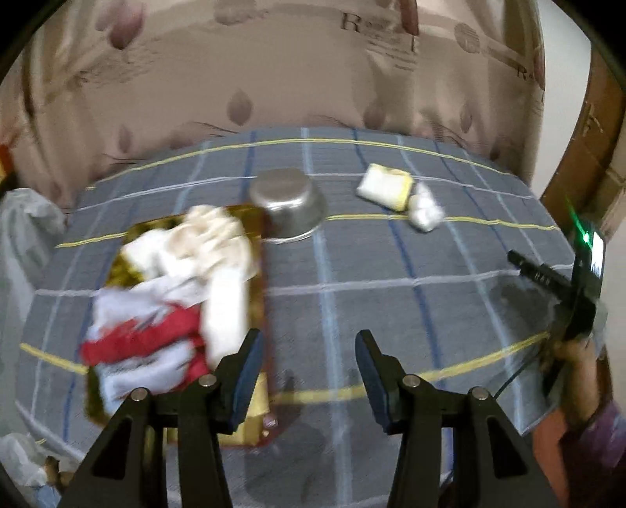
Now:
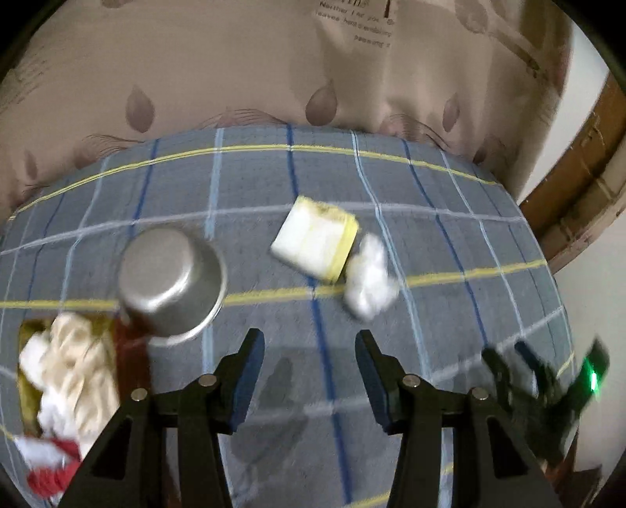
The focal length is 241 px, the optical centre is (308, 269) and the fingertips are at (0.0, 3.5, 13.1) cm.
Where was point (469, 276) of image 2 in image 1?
[493, 223]
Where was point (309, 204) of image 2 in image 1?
[379, 167]
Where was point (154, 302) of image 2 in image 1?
[283, 204]
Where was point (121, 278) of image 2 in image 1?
[252, 193]
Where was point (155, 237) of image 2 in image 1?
[279, 172]
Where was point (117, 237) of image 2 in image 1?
[231, 185]
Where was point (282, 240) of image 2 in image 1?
[364, 185]
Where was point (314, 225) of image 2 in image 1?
[384, 177]
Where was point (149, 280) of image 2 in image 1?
[277, 193]
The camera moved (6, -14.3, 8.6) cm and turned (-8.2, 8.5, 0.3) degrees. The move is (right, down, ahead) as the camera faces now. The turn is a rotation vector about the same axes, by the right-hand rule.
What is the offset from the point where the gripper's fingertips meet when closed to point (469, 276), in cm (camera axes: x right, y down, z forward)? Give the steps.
In image 1: (493, 223)
Lens distortion: too large to triangulate
Depth ≈ 27.6 cm
Right of the camera ≈ 22.0 cm
Down from the camera ≈ 1.0 cm
From the fingertips = (right, down, depth) - fingertips = (22.0, 1.0, 27.6) - (0.0, 3.5, 13.1) = (22.0, -2.5, 14.5) cm
Between the fingers? no
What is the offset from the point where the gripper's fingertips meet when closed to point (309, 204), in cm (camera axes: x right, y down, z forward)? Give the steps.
In image 1: (379, 167)
Lens distortion: too large to triangulate
Depth ≈ 24.6 cm
Right of the camera ≈ 0.1 cm
Down from the camera ≈ -6.8 cm
From the fingertips = (right, down, depth) - fingertips = (0.1, -6.8, 24.6) - (0.0, 3.5, 13.1) = (0.1, -10.3, 11.5) cm
Between the fingers? no
